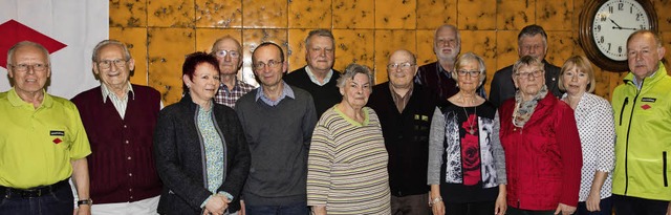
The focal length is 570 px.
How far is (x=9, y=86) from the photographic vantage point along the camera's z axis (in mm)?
4320

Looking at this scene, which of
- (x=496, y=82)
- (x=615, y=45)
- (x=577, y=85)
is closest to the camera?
(x=577, y=85)

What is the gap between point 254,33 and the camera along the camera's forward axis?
4.67m

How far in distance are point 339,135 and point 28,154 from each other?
4.98 ft

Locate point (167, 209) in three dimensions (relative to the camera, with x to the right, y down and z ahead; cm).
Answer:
(-82, 50, 279)

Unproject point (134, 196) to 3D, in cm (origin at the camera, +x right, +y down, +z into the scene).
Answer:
(-108, 48, 308)

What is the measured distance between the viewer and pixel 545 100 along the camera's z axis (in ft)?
10.2

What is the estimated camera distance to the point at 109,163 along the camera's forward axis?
3.04m

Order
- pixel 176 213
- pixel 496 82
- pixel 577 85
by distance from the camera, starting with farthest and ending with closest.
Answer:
pixel 496 82, pixel 577 85, pixel 176 213

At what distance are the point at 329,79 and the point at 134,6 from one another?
183 centimetres

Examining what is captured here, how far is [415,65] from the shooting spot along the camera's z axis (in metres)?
3.36

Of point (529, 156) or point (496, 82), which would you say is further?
point (496, 82)

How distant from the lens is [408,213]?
332cm

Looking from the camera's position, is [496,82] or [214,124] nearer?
[214,124]

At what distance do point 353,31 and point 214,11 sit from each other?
1155mm

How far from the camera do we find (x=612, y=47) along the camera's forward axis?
5.22 metres

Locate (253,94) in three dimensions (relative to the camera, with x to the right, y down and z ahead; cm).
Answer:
(-46, -7, 318)

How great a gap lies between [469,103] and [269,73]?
44.1 inches

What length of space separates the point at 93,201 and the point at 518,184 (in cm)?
229

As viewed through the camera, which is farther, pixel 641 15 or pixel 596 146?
pixel 641 15

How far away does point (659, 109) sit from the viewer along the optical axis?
3.39 m

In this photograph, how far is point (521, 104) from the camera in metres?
3.17

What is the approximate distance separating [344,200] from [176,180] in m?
0.85
